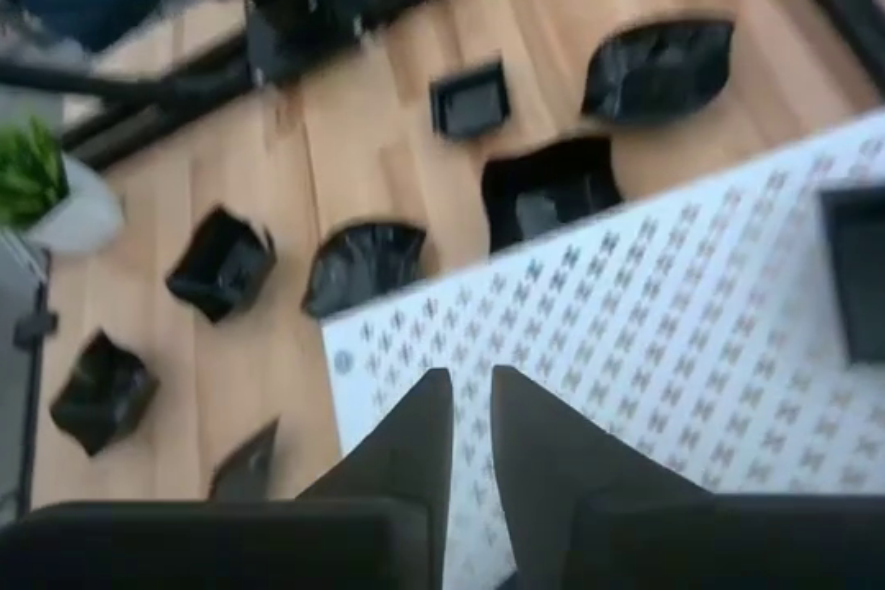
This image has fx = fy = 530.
How far must the jaws travel forward to reach the level of the small square black plate near (467, 95)? Roughly is fine.

355 mm.

To aim the TCP right at the small square black plate near (467, 95), is that up or down in the image?

Up.

